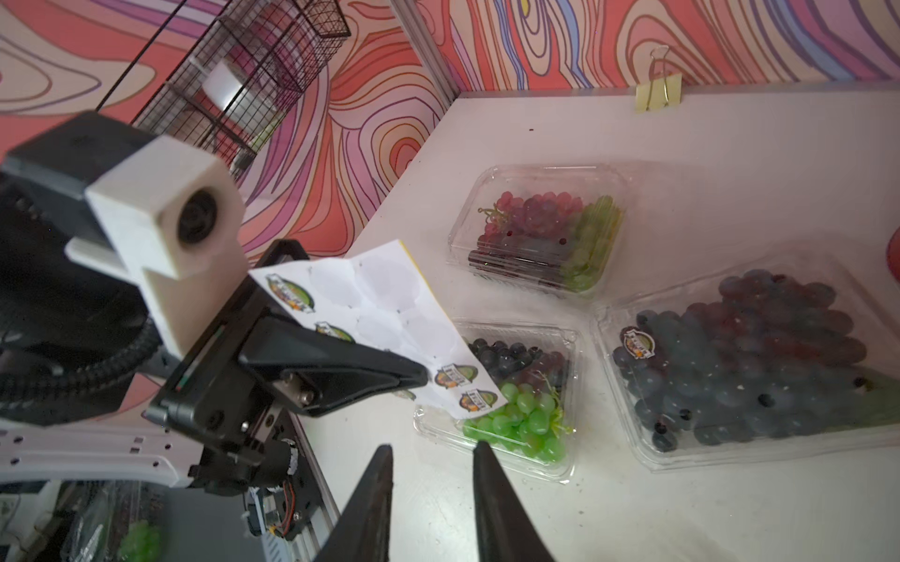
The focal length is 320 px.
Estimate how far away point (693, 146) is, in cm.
39.5
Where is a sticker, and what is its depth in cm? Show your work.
Position in the image: (454, 375)
Endpoints: (434, 379), (477, 371)
Apparent span = sqrt((477 - 434)^2 + (379 - 371)^2) = 44 px
Real span ≈ 2.0 cm
Distance from the camera = focal length * real span / apparent span = 320 * 2.0 / 44 = 14.5 cm
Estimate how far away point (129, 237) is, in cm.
10.1
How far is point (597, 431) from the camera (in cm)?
31.3
